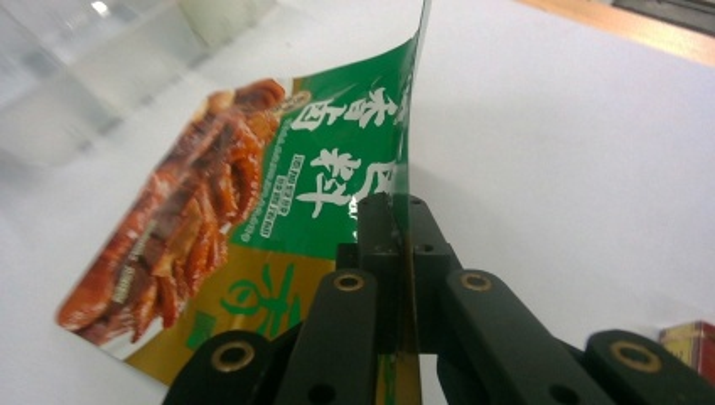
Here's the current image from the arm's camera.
Say the depth of point (24, 108). Answer: 7.7 in
Is the separation between point (628, 78) and the camera under 7 in? Write 1 for yes and 0 for no. Answer: 0
Depth comparison between point (76, 188) and point (247, 294): which is farther? Answer: point (76, 188)
What's the camera depth reading for point (289, 292)? Answer: 6.8 in
